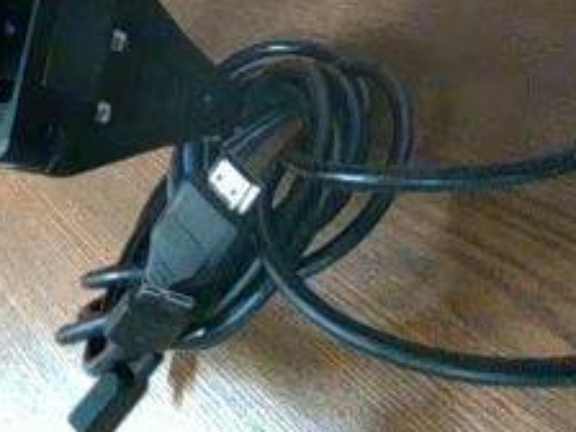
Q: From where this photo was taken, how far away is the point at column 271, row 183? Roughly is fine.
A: 22 centimetres
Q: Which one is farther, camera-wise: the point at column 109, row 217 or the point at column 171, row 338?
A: the point at column 109, row 217
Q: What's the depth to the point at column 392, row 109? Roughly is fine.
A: 26 centimetres
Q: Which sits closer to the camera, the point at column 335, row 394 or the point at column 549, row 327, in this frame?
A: the point at column 549, row 327
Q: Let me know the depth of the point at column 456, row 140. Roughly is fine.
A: 25 centimetres
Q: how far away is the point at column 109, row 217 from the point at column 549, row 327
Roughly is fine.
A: 19 centimetres
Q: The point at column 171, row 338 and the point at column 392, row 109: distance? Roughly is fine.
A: 10 centimetres
